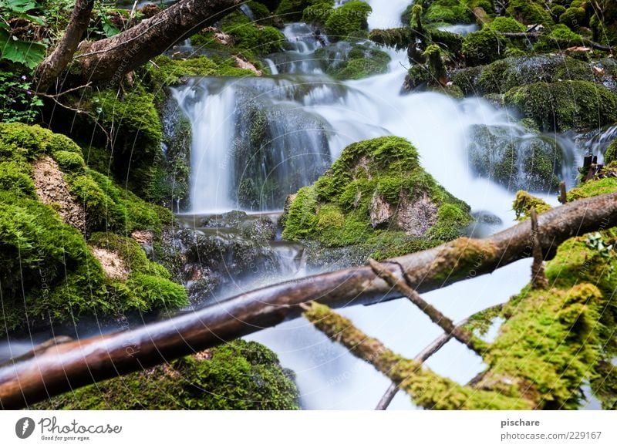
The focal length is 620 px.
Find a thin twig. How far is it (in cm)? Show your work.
Location: (426, 307)
Edge pixels: (369, 261), (481, 353)
Size in the image = √((481 − 369)² + (353 − 261)²) = 145 px
Physical size ≈ 34.4 cm
Depth = focal length × physical size / size in the image = 620 × 34.4 / 145 = 147.1 cm
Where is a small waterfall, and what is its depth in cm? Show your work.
Location: (253, 139)
Edge pixels: (191, 163), (341, 93)
Size in the image = √((341 − 191)² + (163 − 93)²) = 166 px
Physical size ≈ 83.6 cm
Depth = focal length × physical size / size in the image = 620 × 83.6 / 166 = 312.2 cm
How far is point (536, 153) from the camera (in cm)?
310.6
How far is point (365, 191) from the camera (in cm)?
238.9
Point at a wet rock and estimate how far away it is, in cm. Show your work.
Location: (515, 157)
Edge pixels: (468, 143), (560, 171)
Size in the image = √((560 − 468)² + (171 − 143)²) = 96 px
Physical size ≈ 47.6 cm
Depth = focal length × physical size / size in the image = 620 × 47.6 / 96 = 307.4 cm
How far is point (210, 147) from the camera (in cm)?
313.9
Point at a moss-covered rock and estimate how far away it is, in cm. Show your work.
Location: (195, 384)
Edge pixels: (38, 405), (292, 375)
Size in the image = √((292 − 38)² + (405 − 375)²) = 256 px
Physical size ≈ 71.1 cm
Depth = focal length × physical size / size in the image = 620 × 71.1 / 256 = 172.2 cm
